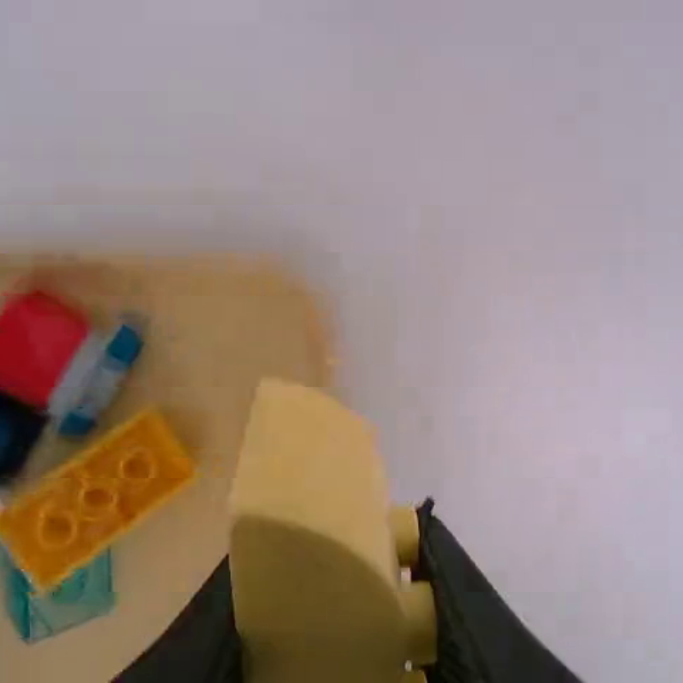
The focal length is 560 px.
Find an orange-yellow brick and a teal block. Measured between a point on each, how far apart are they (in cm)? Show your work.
Orange-yellow brick: pixel (94, 498), depth ~ 19.7 cm
Teal block: pixel (64, 594), depth ~ 21.5 cm
Offset in the image plane ~ 4.7 cm
Depth offset = 21.5 - 19.7 = 1.8 cm
Distance = sqrt(offset in the image plane**2 + depth offset**2) = sqrt(4.7**2 + 1.8**2) = 5.0 cm
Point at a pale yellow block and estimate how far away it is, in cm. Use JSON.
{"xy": [308, 541], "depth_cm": 6.3}
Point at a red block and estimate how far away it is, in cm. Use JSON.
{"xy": [29, 346], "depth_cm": 19.4}
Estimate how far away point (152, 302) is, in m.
0.214
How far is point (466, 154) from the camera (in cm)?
19.8
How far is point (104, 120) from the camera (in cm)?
21.5
